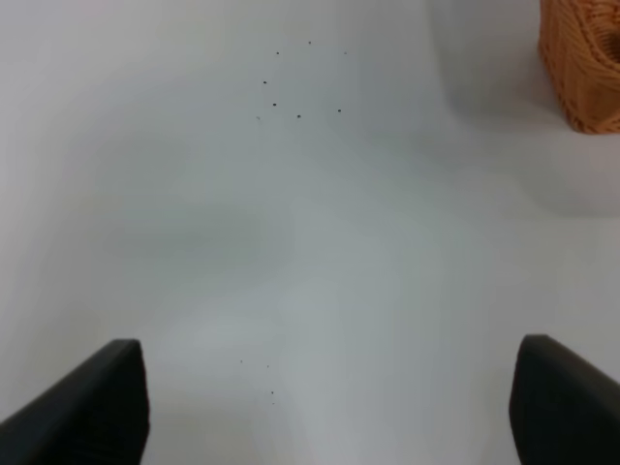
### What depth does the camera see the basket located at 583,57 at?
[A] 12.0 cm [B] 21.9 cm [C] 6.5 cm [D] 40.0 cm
D

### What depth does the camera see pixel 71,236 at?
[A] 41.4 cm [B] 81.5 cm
A

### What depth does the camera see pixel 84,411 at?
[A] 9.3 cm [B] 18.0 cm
A

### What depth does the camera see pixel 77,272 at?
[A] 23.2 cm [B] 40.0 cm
B

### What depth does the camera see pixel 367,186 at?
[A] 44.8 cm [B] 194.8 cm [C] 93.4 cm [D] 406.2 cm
A

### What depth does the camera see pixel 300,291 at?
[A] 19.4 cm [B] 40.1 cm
B

